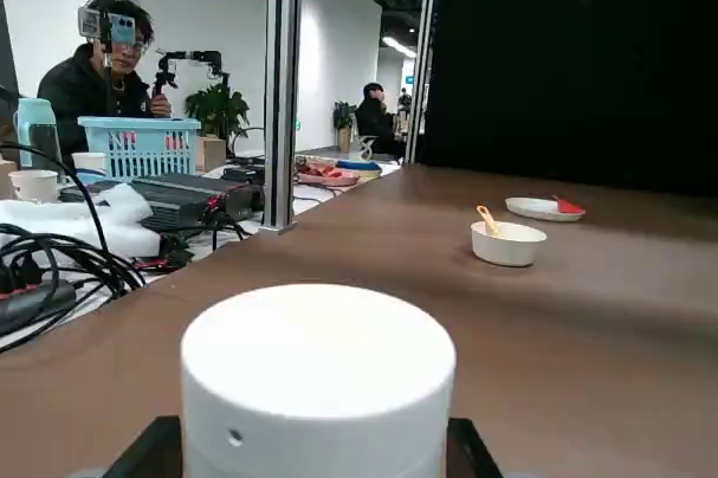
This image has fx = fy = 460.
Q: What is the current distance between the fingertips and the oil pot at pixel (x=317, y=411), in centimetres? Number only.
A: 8.2
